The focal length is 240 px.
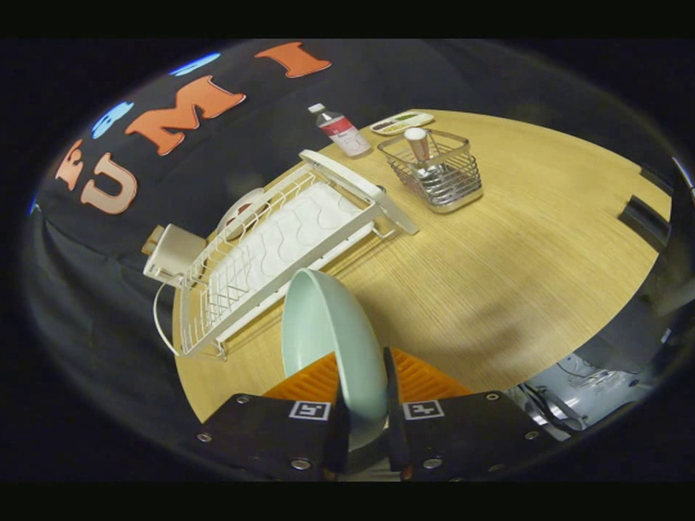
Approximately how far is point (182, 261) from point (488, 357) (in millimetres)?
683

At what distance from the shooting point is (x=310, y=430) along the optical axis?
55 mm

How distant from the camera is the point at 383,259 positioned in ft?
0.893

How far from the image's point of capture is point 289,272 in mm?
256

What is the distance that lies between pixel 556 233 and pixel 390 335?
0.209m

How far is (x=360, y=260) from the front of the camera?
290 millimetres

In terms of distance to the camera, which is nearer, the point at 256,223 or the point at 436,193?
the point at 436,193

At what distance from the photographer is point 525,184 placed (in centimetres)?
21.0

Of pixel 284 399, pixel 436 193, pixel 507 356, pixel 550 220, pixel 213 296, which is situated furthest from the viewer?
pixel 213 296

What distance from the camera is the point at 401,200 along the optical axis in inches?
12.28

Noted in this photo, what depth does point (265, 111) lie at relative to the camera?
21.59 inches

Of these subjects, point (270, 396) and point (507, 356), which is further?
point (507, 356)

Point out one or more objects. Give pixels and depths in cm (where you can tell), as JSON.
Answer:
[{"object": "dish rack", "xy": [274, 253], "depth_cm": 41.0}, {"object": "pale handle", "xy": [418, 142]}, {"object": "wire basket", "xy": [434, 170]}, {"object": "wooden table", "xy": [506, 275], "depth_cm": 18.1}]

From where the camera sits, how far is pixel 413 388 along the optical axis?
85 millimetres

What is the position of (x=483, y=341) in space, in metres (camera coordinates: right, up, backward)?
(0.114, -0.077, -0.165)

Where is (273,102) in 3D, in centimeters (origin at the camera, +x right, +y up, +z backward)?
(-22.9, 54.6, -53.1)

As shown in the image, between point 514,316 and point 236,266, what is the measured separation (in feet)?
1.608

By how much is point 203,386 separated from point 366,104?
3.210 ft
